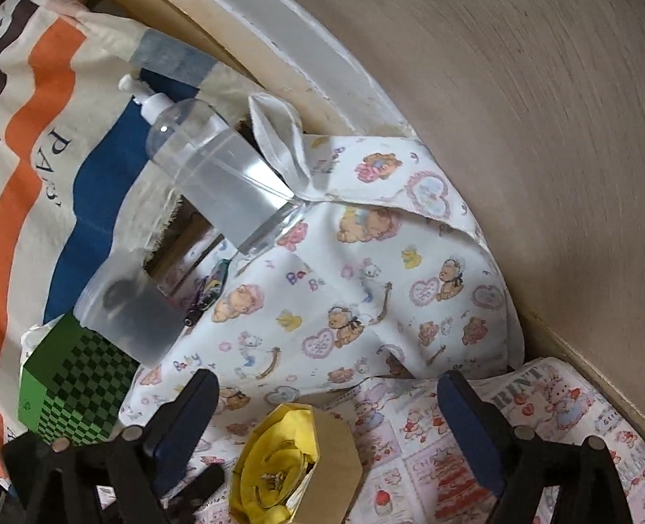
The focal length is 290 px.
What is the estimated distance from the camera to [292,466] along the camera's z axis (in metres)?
0.193

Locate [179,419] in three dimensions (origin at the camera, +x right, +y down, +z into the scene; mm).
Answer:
(-44, 47, 71)

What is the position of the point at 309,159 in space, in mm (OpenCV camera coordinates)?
(-11, -87, 234)

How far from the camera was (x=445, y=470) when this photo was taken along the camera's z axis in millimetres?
140

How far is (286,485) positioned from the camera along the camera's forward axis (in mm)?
179

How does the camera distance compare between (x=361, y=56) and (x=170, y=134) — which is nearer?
(x=361, y=56)

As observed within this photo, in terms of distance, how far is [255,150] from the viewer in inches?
8.22

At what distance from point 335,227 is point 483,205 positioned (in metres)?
0.099

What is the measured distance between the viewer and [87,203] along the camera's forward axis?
227 millimetres

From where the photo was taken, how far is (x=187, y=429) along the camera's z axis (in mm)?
73

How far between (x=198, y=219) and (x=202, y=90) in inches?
7.41

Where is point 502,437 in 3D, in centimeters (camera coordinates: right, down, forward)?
(5.2, 4.9, 6.0)

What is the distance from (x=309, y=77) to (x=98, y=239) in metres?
0.295

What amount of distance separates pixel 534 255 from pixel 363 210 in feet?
0.378

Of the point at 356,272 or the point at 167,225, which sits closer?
the point at 356,272

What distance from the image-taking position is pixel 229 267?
0.889 ft

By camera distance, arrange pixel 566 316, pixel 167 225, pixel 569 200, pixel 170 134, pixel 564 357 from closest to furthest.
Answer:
pixel 569 200 → pixel 566 316 → pixel 564 357 → pixel 170 134 → pixel 167 225

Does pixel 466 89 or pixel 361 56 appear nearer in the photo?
pixel 466 89

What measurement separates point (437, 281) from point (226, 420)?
24.5 cm

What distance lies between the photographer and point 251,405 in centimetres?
25.3

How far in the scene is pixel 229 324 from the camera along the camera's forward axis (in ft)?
0.694

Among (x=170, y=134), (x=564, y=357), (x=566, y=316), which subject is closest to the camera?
(x=566, y=316)

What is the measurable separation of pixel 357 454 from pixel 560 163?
210 mm
